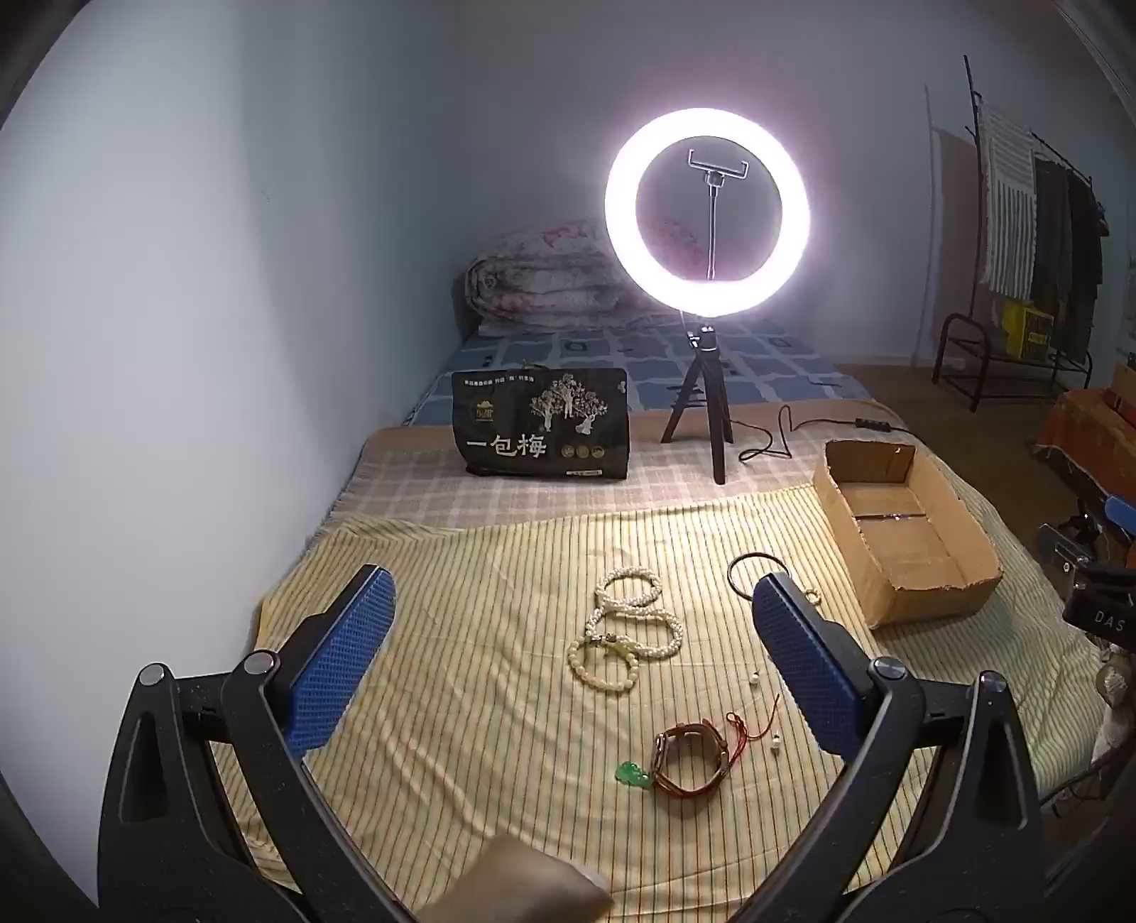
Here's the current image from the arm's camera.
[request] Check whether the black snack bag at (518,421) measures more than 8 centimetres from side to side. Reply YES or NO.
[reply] YES.
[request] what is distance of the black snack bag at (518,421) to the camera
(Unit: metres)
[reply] About 0.577 metres.
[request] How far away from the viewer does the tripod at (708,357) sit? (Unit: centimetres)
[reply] About 54.5 centimetres.
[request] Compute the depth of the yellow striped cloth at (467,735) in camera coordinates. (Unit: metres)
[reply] About 0.287 metres.
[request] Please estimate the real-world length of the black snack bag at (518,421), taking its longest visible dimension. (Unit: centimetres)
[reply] About 23.7 centimetres.
